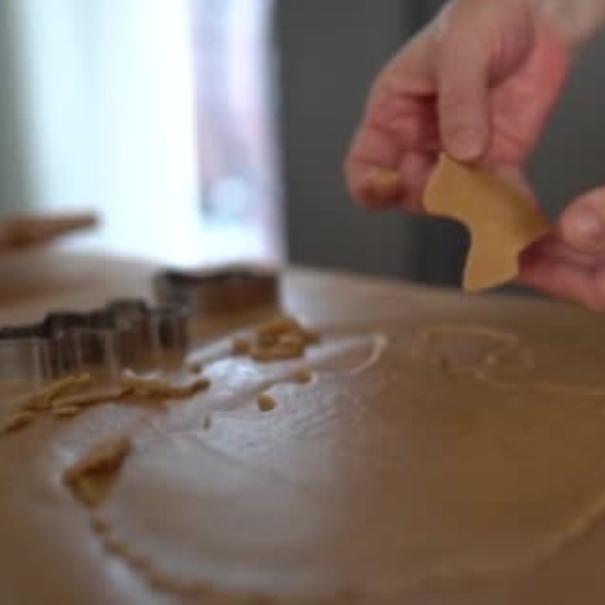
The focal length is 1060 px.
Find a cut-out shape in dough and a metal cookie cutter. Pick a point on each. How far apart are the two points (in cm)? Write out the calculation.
Cut-out shape in dough: at (485, 221), depth ≈ 40.7 cm
Metal cookie cutter: at (73, 343), depth ≈ 41.6 cm
Difference in the image plane ≈ 16.7 cm
Depth difference = 41.6 - 40.7 = 0.9 cm
Straight-line distance = sqrt(difference in the image plane^2 + depth difference^2) = sqrt(16.7^2 + 0.9^2) = 16.7 cm
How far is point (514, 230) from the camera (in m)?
0.408
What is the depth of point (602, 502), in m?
0.313
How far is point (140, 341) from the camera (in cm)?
43.1
